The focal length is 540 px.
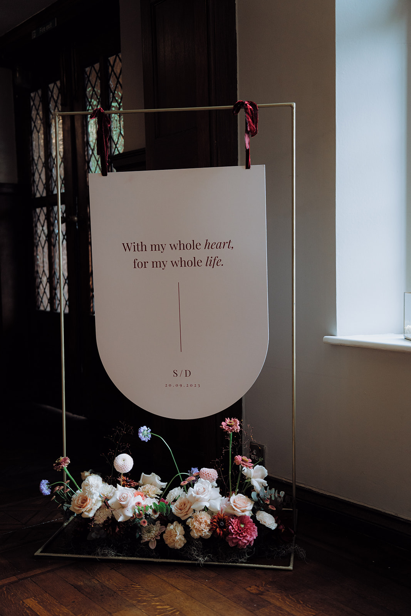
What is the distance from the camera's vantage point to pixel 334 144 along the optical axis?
256 centimetres

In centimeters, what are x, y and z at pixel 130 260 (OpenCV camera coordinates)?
(-32, -20, 232)

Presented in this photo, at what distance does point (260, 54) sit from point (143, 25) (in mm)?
738

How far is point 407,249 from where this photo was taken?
2.71 m

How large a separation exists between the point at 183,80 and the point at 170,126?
252 millimetres

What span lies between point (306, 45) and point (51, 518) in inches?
105

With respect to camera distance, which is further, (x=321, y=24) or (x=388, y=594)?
(x=321, y=24)

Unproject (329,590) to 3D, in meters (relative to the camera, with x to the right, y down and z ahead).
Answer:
(0.47, 1.07, 2.05)

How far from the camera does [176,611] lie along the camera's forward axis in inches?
76.6

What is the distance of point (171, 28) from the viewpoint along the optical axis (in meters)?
2.95

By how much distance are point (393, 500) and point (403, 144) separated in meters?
1.69

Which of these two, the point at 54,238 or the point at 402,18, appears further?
the point at 54,238

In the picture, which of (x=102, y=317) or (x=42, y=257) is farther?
(x=42, y=257)

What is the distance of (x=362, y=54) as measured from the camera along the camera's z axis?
256cm

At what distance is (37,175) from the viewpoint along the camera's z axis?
4.98 metres

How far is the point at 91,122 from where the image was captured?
4.15 metres

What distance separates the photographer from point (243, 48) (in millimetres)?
2902

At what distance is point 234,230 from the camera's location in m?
2.25

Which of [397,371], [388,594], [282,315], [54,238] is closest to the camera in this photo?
[388,594]

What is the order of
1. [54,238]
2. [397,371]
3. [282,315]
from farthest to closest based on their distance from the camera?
[54,238]
[282,315]
[397,371]

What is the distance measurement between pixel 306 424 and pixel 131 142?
2.09 m

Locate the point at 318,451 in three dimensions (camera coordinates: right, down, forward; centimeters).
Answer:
(57, 72, 272)

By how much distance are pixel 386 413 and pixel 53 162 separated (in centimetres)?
356
